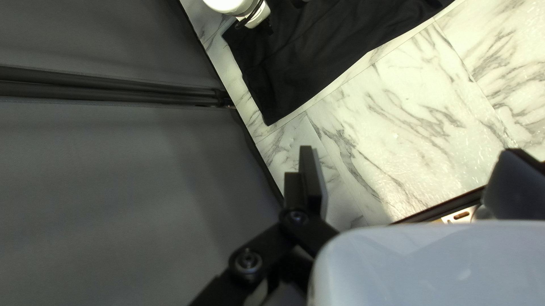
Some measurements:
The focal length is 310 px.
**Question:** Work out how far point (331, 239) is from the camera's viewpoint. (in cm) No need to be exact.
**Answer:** approximately 8 cm

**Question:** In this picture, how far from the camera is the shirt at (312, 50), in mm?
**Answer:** approximately 675 mm

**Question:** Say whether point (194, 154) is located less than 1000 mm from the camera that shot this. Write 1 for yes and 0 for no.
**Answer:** 1

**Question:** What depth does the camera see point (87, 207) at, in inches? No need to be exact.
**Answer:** approximately 17 in

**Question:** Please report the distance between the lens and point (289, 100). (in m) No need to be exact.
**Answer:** approximately 0.71 m

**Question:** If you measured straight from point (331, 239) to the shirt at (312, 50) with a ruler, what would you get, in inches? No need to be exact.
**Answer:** approximately 26 in

